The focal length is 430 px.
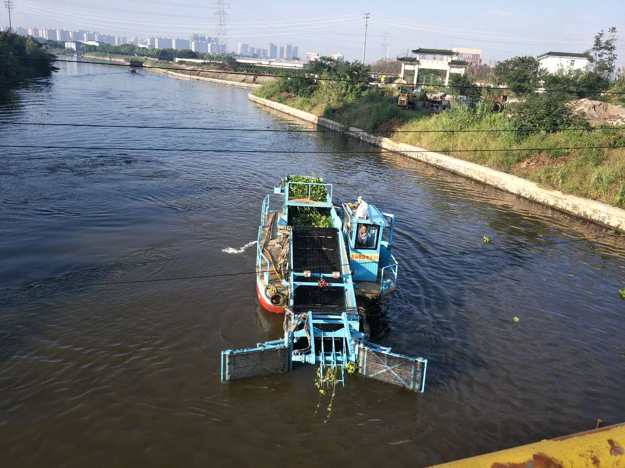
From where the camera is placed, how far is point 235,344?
1101cm

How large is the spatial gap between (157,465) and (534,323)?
35.7 feet

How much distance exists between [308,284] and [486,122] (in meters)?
28.5

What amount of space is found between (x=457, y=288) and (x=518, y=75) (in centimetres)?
5757

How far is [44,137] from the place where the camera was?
3212cm

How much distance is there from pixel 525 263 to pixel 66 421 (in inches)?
632

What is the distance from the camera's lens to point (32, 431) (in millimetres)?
8062

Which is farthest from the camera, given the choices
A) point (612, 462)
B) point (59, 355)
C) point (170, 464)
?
point (59, 355)

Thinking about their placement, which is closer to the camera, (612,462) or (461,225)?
(612,462)

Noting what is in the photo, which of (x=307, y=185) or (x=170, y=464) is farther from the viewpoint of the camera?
(x=307, y=185)

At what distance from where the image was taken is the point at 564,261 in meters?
17.4

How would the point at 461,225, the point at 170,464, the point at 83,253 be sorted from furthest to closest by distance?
the point at 461,225 → the point at 83,253 → the point at 170,464

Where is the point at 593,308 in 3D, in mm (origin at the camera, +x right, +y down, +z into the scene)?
(9084, 2419, 13812)

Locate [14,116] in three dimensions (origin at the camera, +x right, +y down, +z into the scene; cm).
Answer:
(-2683, -1063, 3859)

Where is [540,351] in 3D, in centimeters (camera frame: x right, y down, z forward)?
(615, 318, 1153)

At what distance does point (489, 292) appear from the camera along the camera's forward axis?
14.5 m

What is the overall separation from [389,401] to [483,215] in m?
15.9

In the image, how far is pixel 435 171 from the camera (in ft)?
106

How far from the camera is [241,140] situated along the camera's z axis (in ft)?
127

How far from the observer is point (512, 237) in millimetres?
19781

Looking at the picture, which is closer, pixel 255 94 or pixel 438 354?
pixel 438 354

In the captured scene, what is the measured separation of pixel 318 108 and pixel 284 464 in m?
50.0

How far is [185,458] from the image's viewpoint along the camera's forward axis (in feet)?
25.3
